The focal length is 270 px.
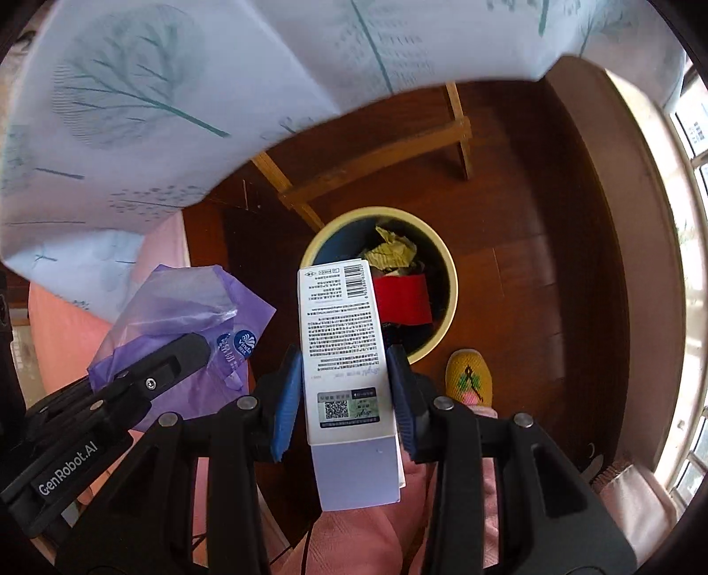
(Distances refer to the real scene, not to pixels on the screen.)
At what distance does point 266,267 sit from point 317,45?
0.663 meters

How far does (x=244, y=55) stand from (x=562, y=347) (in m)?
0.763

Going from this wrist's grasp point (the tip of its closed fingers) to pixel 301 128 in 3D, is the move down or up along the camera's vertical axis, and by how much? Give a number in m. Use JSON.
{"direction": "up", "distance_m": 0.143}

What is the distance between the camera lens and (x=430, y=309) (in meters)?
0.452

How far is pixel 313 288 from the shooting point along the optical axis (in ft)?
0.434

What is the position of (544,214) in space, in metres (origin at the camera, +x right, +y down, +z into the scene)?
(0.474, -0.151, 0.515)

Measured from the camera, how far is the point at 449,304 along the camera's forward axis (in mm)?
374

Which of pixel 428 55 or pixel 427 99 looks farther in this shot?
pixel 427 99

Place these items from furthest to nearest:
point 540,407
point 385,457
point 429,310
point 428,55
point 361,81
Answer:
point 540,407 → point 429,310 → point 361,81 → point 428,55 → point 385,457

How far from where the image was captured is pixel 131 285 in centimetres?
26.5

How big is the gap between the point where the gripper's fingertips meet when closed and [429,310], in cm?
34.9

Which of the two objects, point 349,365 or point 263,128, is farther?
point 263,128

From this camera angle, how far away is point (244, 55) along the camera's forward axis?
0.093 m

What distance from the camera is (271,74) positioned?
0.372 ft

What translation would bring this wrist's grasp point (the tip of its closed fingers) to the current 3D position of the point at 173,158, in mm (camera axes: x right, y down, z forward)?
(-119, -118, 17)

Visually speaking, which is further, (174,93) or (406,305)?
(406,305)

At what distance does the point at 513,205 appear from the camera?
1.785ft

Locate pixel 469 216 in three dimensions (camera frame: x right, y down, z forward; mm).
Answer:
(286, -144, 581)

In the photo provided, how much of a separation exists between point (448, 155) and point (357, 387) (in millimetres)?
641

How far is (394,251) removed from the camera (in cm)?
47.6

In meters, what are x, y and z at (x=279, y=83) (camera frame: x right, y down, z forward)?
(-0.038, -0.110, 0.123)

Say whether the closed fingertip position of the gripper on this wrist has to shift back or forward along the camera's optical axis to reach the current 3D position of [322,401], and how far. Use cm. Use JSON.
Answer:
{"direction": "back", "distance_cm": 2.8}

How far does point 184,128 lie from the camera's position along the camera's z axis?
12.4 cm

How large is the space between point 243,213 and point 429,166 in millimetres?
500

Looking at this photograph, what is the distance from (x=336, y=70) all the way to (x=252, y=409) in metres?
0.169

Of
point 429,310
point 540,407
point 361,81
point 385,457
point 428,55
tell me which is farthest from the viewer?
point 540,407

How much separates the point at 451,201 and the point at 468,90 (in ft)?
1.116
